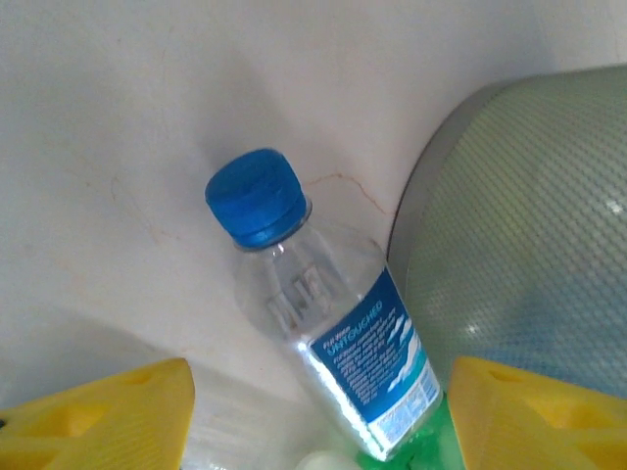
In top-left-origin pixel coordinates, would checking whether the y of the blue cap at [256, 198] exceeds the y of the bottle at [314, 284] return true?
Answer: no
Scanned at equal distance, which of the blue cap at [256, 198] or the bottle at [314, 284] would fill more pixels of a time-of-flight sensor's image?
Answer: the bottle
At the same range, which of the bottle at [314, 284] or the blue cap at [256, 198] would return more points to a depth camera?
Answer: the bottle
